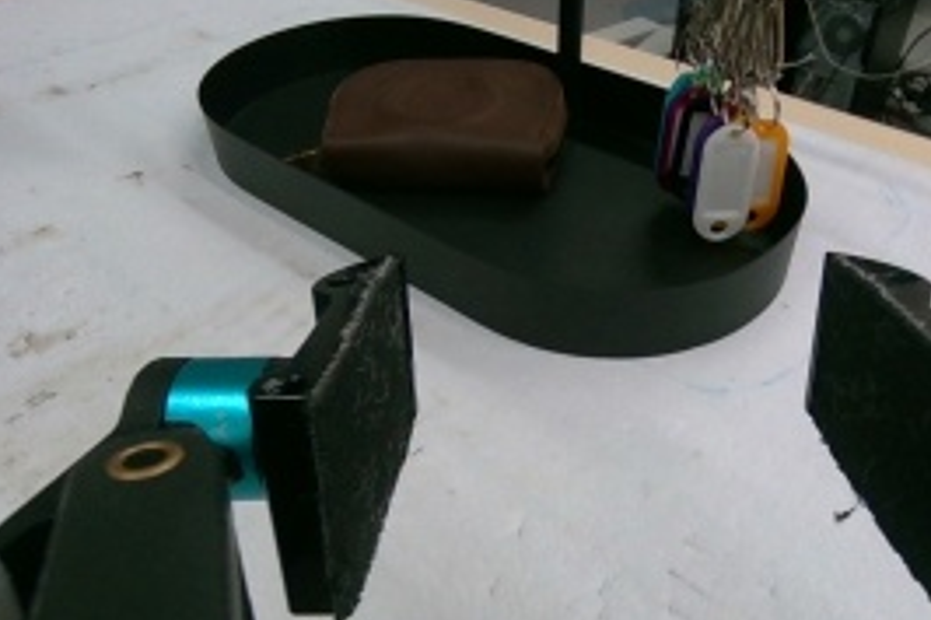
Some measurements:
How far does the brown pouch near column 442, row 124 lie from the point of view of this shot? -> 332 millimeters.
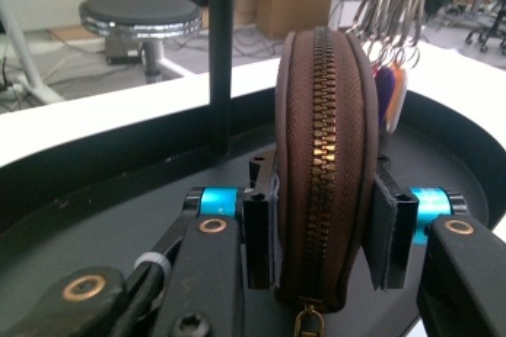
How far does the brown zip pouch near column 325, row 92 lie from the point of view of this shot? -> 84 millimeters.
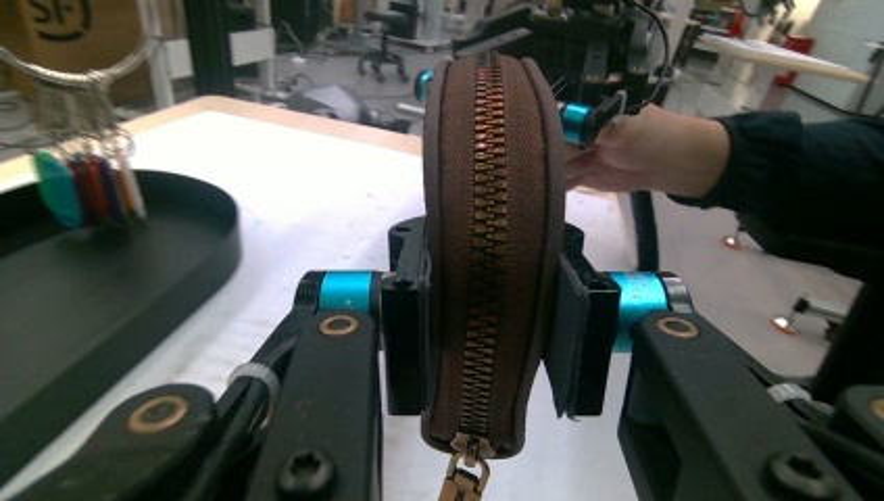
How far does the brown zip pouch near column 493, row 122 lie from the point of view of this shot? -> 83 millimeters.
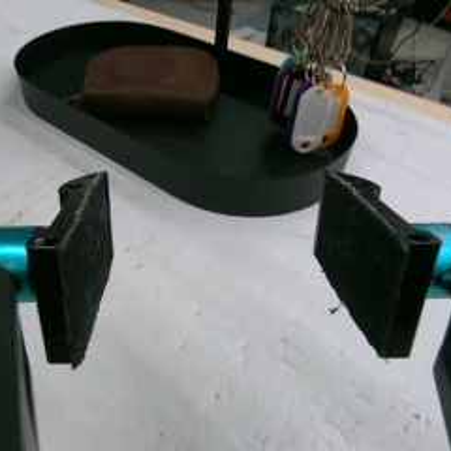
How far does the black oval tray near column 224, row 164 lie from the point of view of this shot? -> 290 millimeters.
